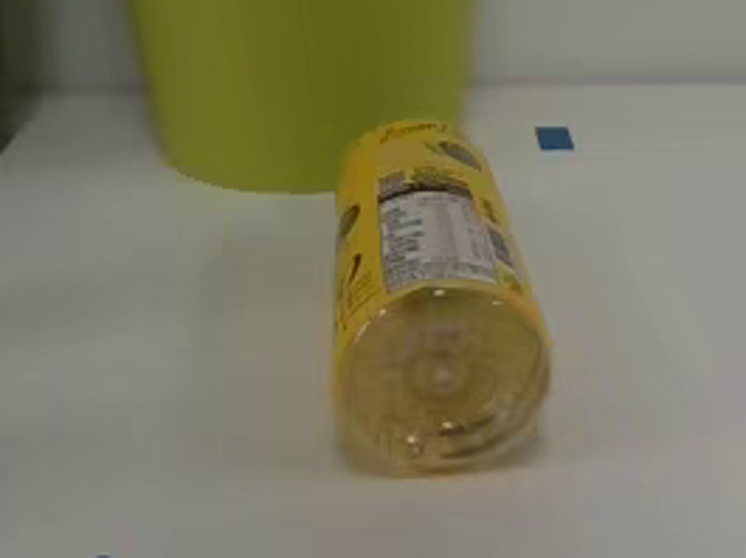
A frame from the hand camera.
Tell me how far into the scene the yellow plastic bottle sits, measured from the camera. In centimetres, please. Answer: 30.9 cm
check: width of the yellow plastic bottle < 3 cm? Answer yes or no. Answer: No
